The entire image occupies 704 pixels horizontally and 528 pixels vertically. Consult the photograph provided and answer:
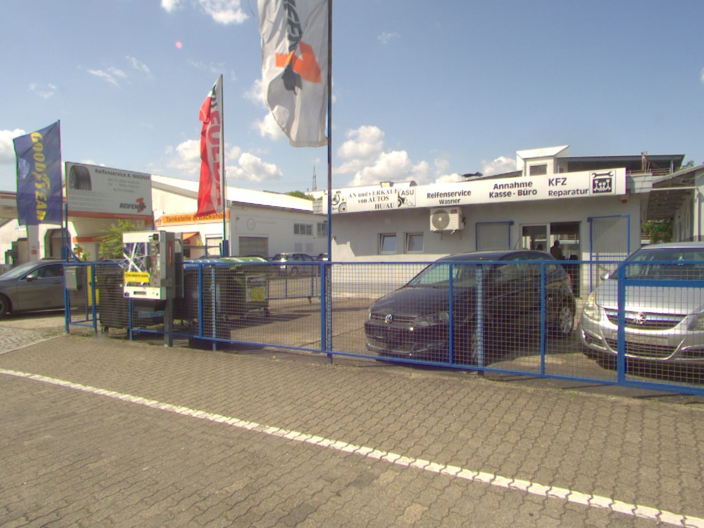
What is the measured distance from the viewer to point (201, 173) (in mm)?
12496

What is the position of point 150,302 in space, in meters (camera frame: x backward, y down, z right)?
(-7.72, 0.58, -3.18)

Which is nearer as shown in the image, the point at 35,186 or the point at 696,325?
the point at 696,325

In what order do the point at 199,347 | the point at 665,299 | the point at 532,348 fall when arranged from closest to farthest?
the point at 665,299 → the point at 532,348 → the point at 199,347

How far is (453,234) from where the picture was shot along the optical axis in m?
15.1

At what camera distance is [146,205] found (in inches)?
428

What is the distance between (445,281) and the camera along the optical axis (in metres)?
5.38

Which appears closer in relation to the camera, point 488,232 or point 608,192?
point 608,192

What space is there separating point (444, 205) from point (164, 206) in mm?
24078

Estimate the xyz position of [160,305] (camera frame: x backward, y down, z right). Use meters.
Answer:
(-7.69, 0.62, -3.01)

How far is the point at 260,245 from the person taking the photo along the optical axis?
32.4 metres

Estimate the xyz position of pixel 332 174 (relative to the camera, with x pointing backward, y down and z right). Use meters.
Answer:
(-6.35, -1.12, -0.25)

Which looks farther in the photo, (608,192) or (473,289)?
(608,192)

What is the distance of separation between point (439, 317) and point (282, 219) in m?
28.9

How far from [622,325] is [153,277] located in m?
6.36

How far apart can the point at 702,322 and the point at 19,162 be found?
19254 millimetres

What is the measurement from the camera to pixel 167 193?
32.9m

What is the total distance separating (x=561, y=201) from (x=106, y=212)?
37.3ft

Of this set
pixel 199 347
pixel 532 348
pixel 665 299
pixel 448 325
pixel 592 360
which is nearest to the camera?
pixel 665 299

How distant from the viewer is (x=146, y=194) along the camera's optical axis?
1092 cm

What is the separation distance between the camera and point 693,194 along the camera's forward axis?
2981cm

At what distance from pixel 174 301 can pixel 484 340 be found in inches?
195

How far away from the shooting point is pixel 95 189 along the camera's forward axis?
32.3 ft
